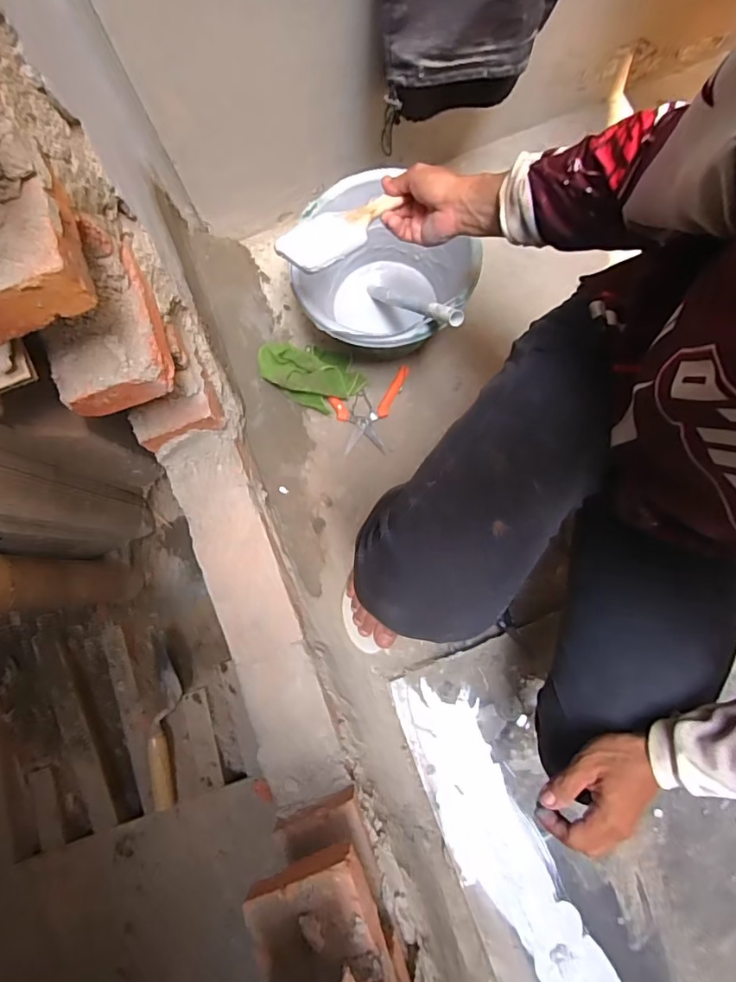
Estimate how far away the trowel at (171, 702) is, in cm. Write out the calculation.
Opposite edges: (164, 643), (156, 812)
Real span ≈ 27.9 cm
Apparent span = √((164 − 156)² + (812 − 643)²) = 169 px
Focal length ≈ 510 px
Depth = focal length × real span / apparent span = 510 × 27.9 / 169 = 84.2 cm
